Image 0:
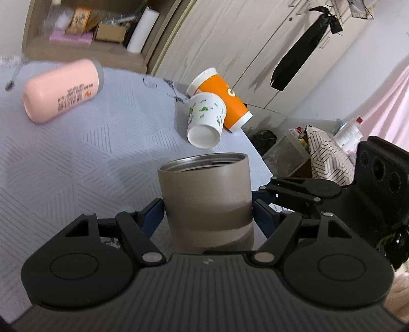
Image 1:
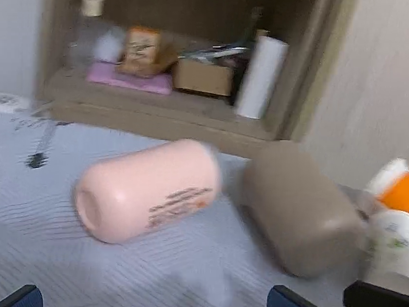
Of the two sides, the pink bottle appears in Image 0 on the left.
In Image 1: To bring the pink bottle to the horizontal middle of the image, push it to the right.
